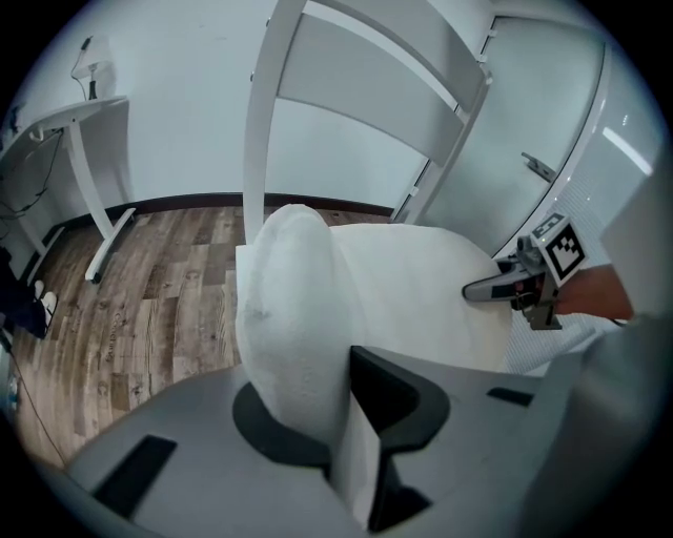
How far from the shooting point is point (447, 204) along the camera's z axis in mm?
1098

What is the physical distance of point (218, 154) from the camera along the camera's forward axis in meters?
0.718

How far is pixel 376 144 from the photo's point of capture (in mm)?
998

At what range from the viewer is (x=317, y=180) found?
1.104 meters

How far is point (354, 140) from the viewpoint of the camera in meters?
0.936

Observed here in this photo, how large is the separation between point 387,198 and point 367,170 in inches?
15.19

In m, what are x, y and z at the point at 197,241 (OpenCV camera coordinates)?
(-0.781, -0.156, 0.723)

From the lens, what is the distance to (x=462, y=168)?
918 mm

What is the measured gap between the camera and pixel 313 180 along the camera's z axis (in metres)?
1.097

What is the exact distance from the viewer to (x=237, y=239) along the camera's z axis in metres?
0.821

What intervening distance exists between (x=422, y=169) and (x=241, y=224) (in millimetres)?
1572

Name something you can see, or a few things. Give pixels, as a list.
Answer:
- cushion (314, 306)

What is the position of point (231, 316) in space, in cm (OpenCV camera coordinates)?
(-41.9, 19.4, 56.1)

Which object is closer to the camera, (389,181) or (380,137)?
(380,137)

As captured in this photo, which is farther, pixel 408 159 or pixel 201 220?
pixel 408 159

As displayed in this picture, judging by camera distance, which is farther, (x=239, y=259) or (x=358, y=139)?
(x=358, y=139)

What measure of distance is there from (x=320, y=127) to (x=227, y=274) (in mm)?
1022

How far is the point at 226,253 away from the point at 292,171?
71.0cm
